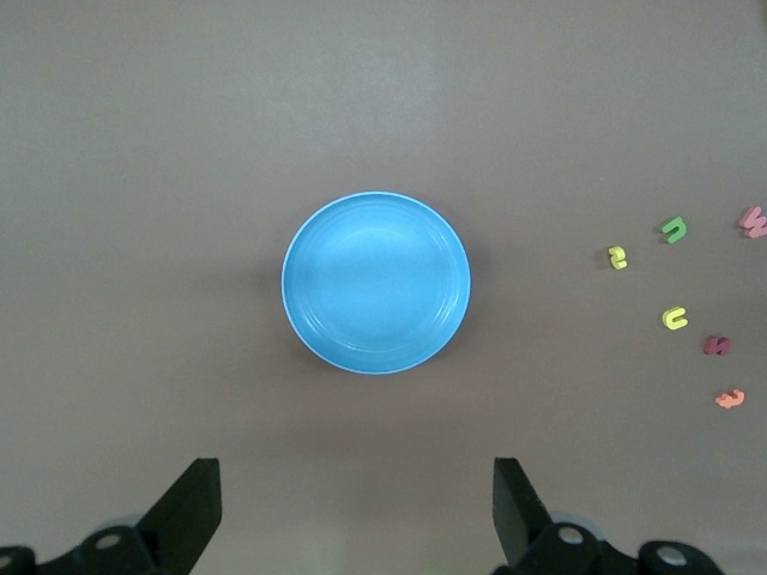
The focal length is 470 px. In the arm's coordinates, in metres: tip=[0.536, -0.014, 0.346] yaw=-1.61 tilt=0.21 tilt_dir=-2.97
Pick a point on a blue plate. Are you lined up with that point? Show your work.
Blue plate: at (376, 278)
Going straight down, the gripper lands at: (362, 258)
Gap right in the picture ≈ 0.015 m
Gap up in the picture ≈ -0.022 m
Picture right, in the arm's axes = (cos(yaw), sin(yaw)) = (cos(-1.61), sin(-1.61)) = (-0.039, -0.999)
Picture up, in the arm's axes = (-sin(yaw), cos(yaw)) = (0.999, -0.039)
Move = gap right × picture right + gap up × picture up = 0.015 × (-0.039, -0.999) + (-0.022) × (0.999, -0.039) = (-0.023, -0.014) m
New position = tip + move = (0.536, -0.014) + (-0.023, -0.014) = (0.513, -0.028) m
Length of the move = √((-0.023)² + (-0.014)²) = 0.027 m
Lined up (within 0.02 m)? 0.027 ≥ 0.02, so no
